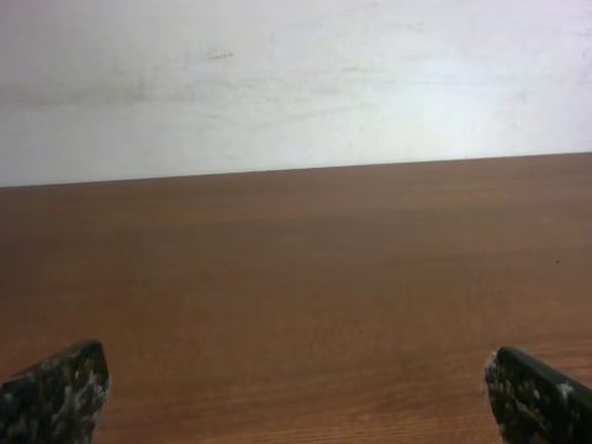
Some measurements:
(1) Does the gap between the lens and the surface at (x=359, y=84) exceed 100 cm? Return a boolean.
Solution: False
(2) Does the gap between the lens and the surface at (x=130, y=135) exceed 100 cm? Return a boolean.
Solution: False
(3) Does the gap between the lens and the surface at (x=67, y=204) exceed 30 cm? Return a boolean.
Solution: True
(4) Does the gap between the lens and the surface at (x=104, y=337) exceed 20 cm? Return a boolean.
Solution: True
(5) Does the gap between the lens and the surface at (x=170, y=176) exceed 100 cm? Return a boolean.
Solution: False
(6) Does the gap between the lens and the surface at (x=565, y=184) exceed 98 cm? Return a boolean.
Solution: False
